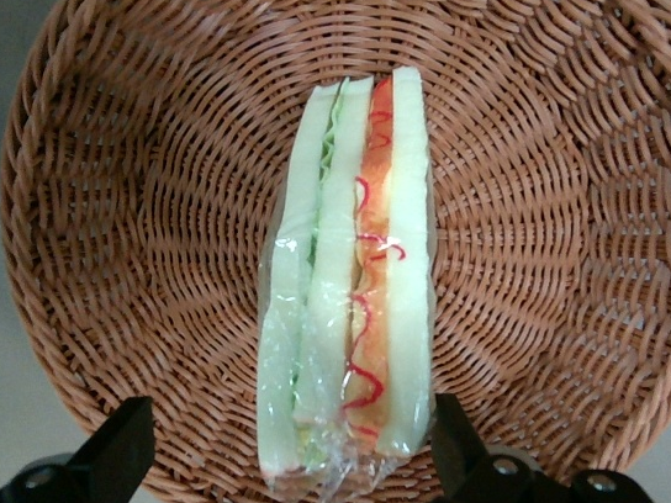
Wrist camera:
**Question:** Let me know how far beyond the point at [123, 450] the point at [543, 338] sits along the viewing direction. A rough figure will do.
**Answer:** 10 cm.

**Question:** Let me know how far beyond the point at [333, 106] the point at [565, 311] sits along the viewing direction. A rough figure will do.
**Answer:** 4 cm.

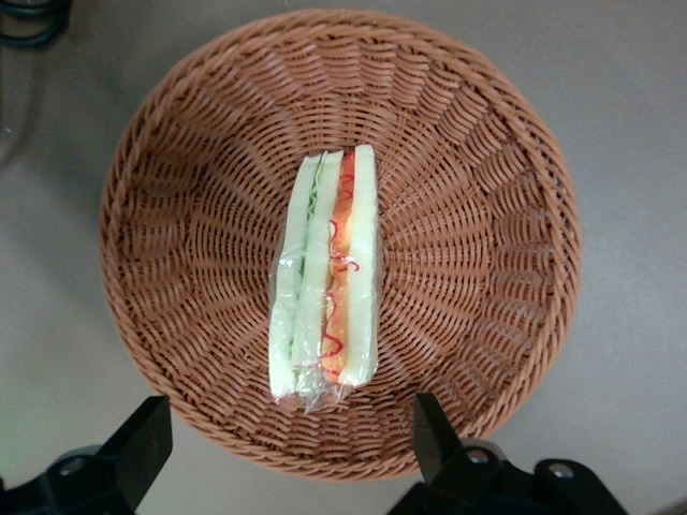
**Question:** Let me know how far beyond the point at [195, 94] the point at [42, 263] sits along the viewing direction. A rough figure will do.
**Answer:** 8 cm.

